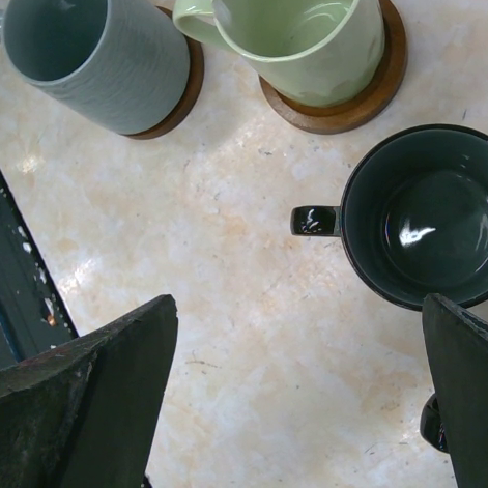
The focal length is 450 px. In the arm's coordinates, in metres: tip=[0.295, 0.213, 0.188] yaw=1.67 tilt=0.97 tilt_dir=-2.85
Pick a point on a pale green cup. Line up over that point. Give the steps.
Pale green cup: at (306, 34)
Going straight down, the gripper lands at: (371, 288)
Gap right in the image ≈ -0.045 m
Gap up in the image ≈ 0.186 m
Image right, in the arm's axes = (cos(yaw), sin(yaw)) = (cos(1.67), sin(1.67)) = (-0.099, 0.995)
Image up, in the arm's axes = (-sin(yaw), cos(yaw)) = (-0.995, -0.099)
Move = gap right · image right + gap up · image up = -0.045 · (-0.099, 0.995) + 0.186 · (-0.995, -0.099) = (-0.181, -0.063) m
Target = tip + move = (0.295, 0.213) + (-0.181, -0.063) = (0.114, 0.150) m
Length of the move = √((-0.181)² + (-0.063)²) = 0.192 m
Lined up before moving (within 0.02 m)? 0.192 ≥ 0.02, so no
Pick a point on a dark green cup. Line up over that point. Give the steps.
Dark green cup: at (434, 218)
Going straight down, the gripper lands at: (371, 288)
Gap right in the image ≈ 0.044 m
Gap up in the image ≈ 0.046 m
Image right, in the arm's axes = (cos(yaw), sin(yaw)) = (cos(1.67), sin(1.67)) = (-0.099, 0.995)
Image up, in the arm's axes = (-sin(yaw), cos(yaw)) = (-0.995, -0.099)
Move = gap right · image right + gap up · image up = 0.044 · (-0.099, 0.995) + 0.046 · (-0.995, -0.099) = (-0.050, 0.039) m
Target = tip + move = (0.295, 0.213) + (-0.050, 0.039) = (0.245, 0.252) m
Length of the move = √((-0.050)² + 0.039²) = 0.063 m
Lined up before moving (within 0.02 m)? 0.063 ≥ 0.02, so no
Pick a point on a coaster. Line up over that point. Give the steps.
Coaster: at (337, 119)
Going straight down, the gripper lands at: (371, 288)
Gap right in the image ≈ -0.021 m
Gap up in the image ≈ 0.119 m
Image right, in the arm's axes = (cos(yaw), sin(yaw)) = (cos(1.67), sin(1.67)) = (-0.099, 0.995)
Image up, in the arm's axes = (-sin(yaw), cos(yaw)) = (-0.995, -0.099)
Move = gap right · image right + gap up · image up = -0.021 · (-0.099, 0.995) + 0.119 · (-0.995, -0.099) = (-0.116, -0.033) m
Target = tip + move = (0.295, 0.213) + (-0.116, -0.033) = (0.179, 0.180) m
Length of the move = √((-0.116)² + (-0.033)²) = 0.121 m
Lined up before moving (within 0.02 m)? 0.121 ≥ 0.02, so no
